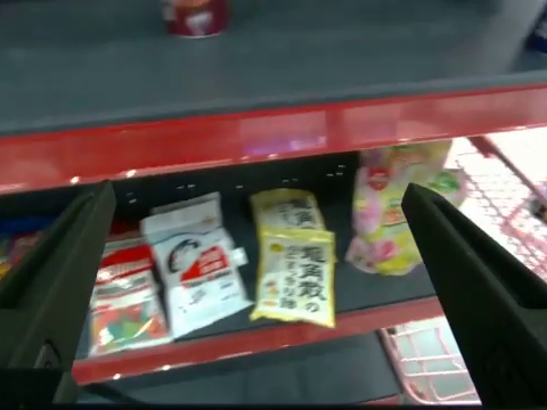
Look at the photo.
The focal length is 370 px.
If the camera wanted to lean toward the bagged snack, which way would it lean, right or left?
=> Left
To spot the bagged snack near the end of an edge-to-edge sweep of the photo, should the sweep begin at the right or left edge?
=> Right
